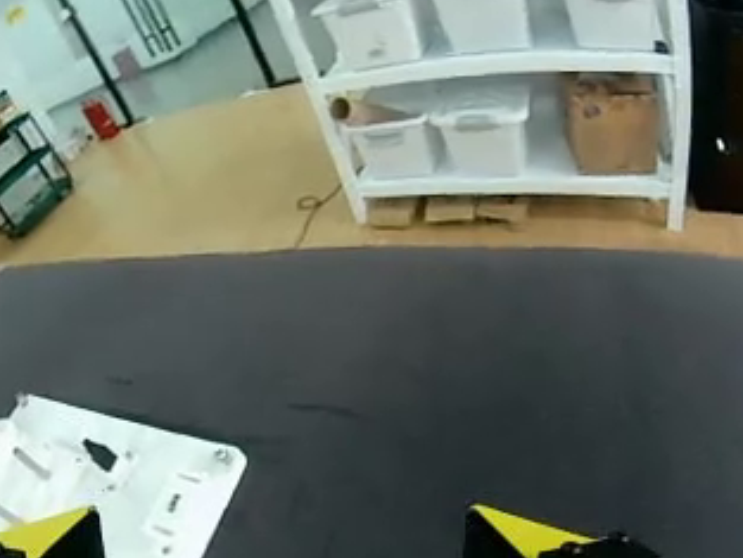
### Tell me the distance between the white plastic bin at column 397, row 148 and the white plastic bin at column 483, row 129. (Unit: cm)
28.3 cm.

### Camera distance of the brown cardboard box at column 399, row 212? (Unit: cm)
161.7 cm.

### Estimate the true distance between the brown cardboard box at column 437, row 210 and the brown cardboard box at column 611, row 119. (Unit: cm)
64.7 cm.

